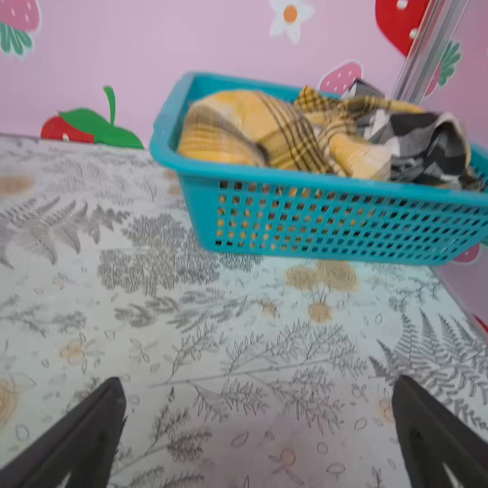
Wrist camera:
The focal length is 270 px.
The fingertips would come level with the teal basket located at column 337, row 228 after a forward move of 17 cm.
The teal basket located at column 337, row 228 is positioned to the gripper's right.
